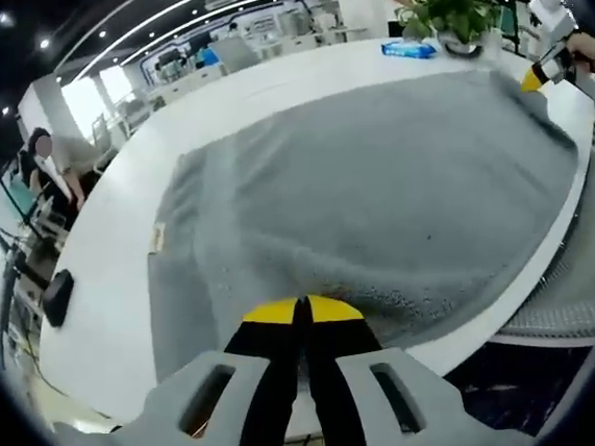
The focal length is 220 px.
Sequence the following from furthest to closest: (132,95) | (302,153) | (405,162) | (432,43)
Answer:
(132,95) → (432,43) → (302,153) → (405,162)

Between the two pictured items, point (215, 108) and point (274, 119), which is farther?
point (215, 108)

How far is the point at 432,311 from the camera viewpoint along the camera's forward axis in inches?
3.81

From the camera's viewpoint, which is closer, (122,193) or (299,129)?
(299,129)

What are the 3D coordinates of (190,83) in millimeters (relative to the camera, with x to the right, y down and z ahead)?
(-1273, -1600, 1994)

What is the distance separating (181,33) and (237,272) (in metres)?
6.430

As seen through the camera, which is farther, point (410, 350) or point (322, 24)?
point (322, 24)

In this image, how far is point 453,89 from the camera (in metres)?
0.260

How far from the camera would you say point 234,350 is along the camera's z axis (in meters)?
0.068

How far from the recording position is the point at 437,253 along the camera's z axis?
0.117 meters

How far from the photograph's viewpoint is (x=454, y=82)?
0.281 metres

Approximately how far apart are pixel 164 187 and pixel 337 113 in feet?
0.846

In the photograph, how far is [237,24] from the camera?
143.16 inches

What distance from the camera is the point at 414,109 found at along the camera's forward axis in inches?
9.16

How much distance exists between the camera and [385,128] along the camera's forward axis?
21.7 cm

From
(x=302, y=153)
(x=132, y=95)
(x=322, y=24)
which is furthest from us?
(x=322, y=24)

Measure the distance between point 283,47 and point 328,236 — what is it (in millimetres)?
2873

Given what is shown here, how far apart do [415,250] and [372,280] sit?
3.4cm

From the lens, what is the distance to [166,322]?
0.132 metres

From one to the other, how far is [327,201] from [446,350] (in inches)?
5.24

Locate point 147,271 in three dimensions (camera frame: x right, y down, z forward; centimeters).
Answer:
(-14.0, 4.8, 17.0)

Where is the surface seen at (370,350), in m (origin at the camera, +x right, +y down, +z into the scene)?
(0.025, 0.045, 0.065)

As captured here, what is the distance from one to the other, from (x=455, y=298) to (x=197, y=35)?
248.58 inches
